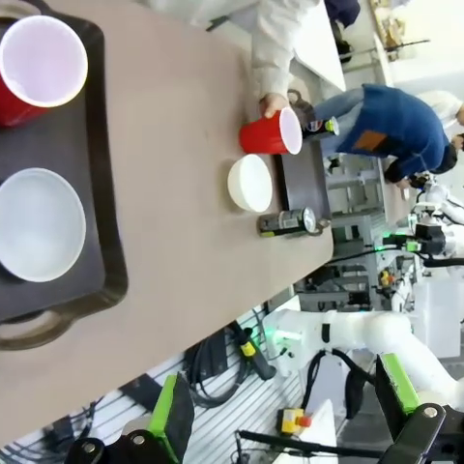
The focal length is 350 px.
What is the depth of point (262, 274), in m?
0.757
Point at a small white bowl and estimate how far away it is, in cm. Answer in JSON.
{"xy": [249, 179], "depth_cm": 65.0}
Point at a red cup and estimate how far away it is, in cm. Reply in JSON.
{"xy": [273, 135], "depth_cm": 67.3}
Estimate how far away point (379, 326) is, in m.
0.898
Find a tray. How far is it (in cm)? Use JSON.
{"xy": [67, 140], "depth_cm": 37.9}
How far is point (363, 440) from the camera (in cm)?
305.6
